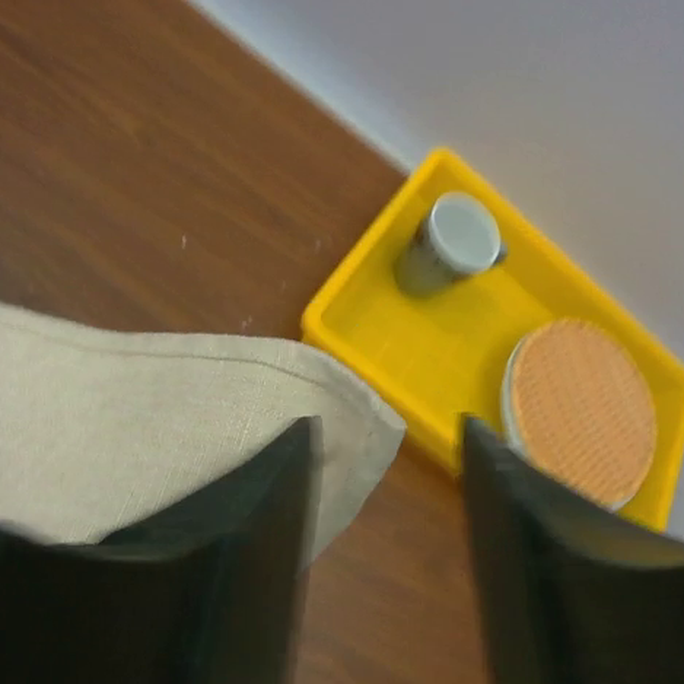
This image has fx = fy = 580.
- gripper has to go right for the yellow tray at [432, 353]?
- yes
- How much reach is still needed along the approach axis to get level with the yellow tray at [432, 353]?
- 26.2 centimetres
